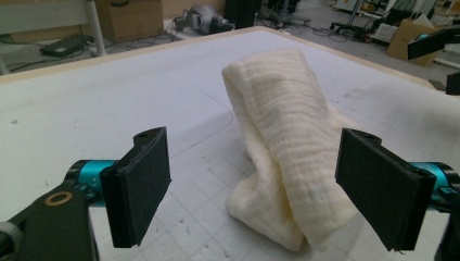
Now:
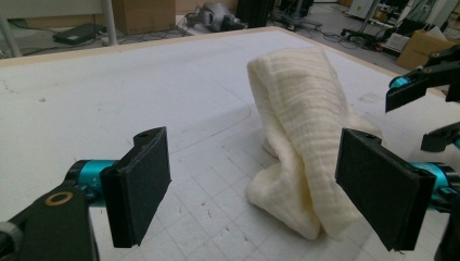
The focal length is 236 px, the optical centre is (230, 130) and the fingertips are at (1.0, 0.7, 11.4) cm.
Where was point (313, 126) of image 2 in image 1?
[289, 133]
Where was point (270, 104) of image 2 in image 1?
[247, 111]
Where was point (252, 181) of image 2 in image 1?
[232, 192]
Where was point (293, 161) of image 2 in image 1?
[271, 170]
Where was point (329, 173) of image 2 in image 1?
[306, 181]
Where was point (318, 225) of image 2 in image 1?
[300, 236]
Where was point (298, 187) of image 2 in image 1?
[277, 197]
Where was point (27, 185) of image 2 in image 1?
out of view
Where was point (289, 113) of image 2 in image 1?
[265, 120]
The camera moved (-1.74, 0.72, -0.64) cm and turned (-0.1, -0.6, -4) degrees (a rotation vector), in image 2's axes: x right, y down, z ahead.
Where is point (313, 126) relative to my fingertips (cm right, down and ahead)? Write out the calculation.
Same point in image 1: (289, 133)
Lens distortion: small
With the camera's turn undone = (289, 133) rotated by (0.1, 0.6, 4) degrees = (291, 137)
Parallax in x = 291 - 313 = -22 px
Pixels from centre = 291 - 230 = 61 px
Depth = (focal length * move right - pixels from centre * move ahead) / parallax = (236 * (-1.74) - 61 * (-0.64)) / (-22) = (-410.64 - (-39.04)) / (-22) = -371.6 / (-22) = 16.9 cm
Right of the camera = (x - centre x) * depth / focal length = (313 - 230) * 16.9 / 236 = 5.9 cm
Down from the camera = (y - centre y) * depth / focal length = (126 - 130) * 16.9 / 236 = -0.3 cm
Offset = (right, down, depth) - fingertips = (5.9, -0.3, 16.9) - (1.0, 0.7, 11.4) = (4.9, -1.0, 5.5) cm
Between the fingers? no
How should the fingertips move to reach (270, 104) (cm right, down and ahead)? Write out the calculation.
Same point in image 1: (247, 111)
Lens distortion: small
With the camera's turn undone = (247, 111) rotated by (0.1, 0.6, 4) degrees = (251, 112)
Parallax in x = 251 - 270 = -19 px
Pixels from centre = 251 - 230 = 21 px
Depth = (focal length * move right - pixels from centre * move ahead) / parallax = (236 * (-1.74) - 21 * (-0.64)) / (-19) = (-410.64 - (-13.44)) / (-19) = -397.2 / (-19) = 20.9 cm
Right of the camera = (x - centre x) * depth / focal length = (270 - 230) * 20.9 / 236 = 3.5 cm
Down from the camera = (y - centre y) * depth / focal length = (104 - 130) * 20.9 / 236 = -2.3 cm
Offset = (right, down, depth) - fingertips = (3.5, -2.3, 20.9) - (1.0, 0.7, 11.4) = (2.5, -3.0, 9.5) cm
Between the fingers? no
